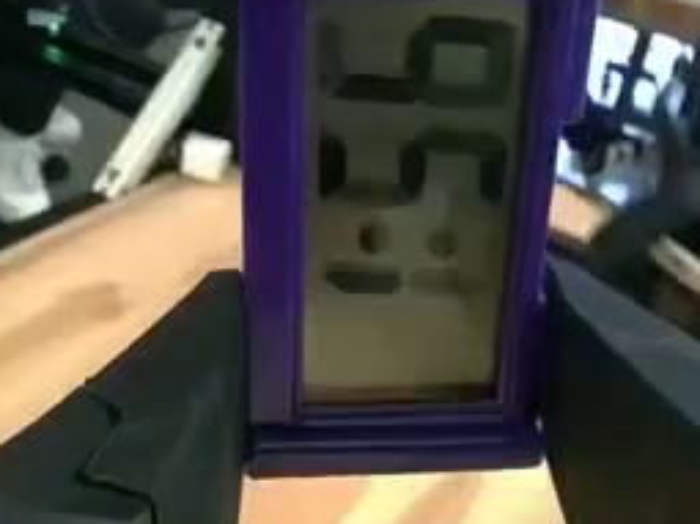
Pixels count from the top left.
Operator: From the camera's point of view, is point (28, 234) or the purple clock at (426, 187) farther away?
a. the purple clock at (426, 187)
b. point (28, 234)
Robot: b.
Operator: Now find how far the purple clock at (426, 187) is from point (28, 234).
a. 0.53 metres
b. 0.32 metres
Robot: a.
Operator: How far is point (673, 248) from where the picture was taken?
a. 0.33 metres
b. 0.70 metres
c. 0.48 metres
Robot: a.
